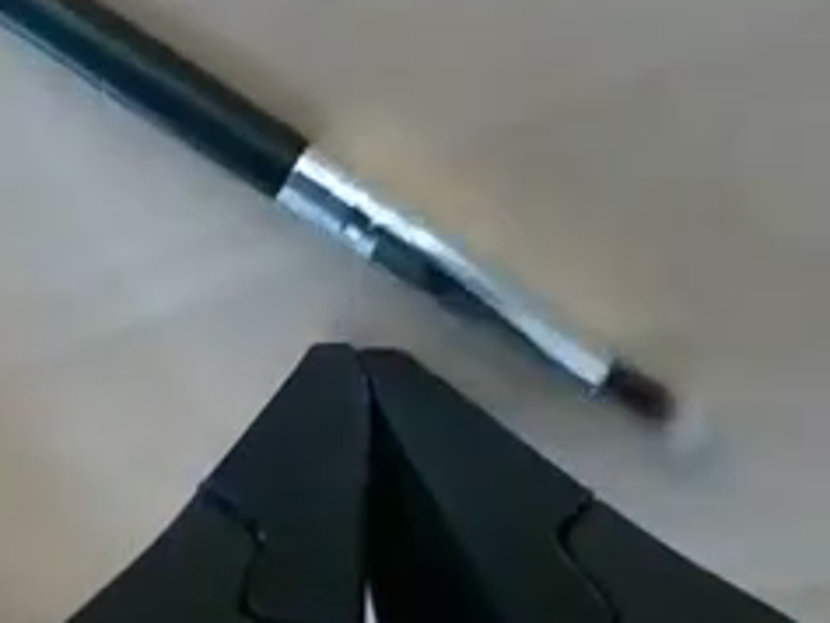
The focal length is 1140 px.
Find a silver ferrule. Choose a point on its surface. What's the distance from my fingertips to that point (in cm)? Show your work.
Where the fingertips would meet: pixel (353, 400), depth: about 11.0 cm
Silver ferrule: pixel (323, 194), depth: about 9.1 cm
Forward = object depth - fingertip depth = 9.1 - 11.0 = -1.9 cm
Right of the fingertips: about -0.4 cm
Down from the fingertips: about -2.0 cm
Straight-line distance = sqrt(forward^2 + right^2 + down^2) = sqrt((-1.9)^2 + (-0.4)^2 + (-2.0)^2) = 2.8 cm
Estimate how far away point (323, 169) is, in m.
0.091
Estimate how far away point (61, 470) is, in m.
0.127
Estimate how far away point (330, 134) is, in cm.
9.0
